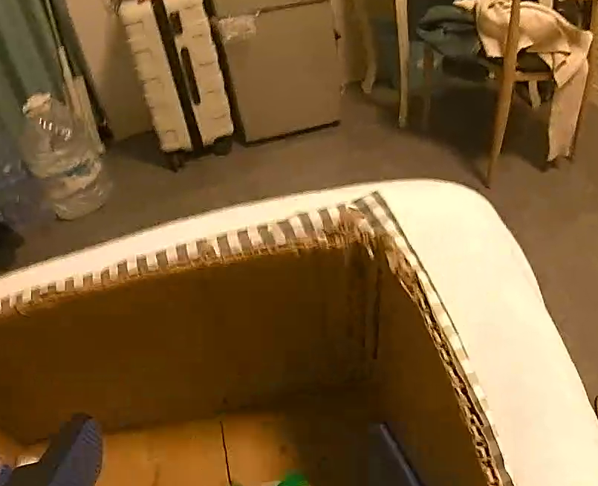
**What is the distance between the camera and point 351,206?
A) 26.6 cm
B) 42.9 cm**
B

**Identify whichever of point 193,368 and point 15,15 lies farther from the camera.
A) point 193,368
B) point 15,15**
B

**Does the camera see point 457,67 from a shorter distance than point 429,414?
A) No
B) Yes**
A

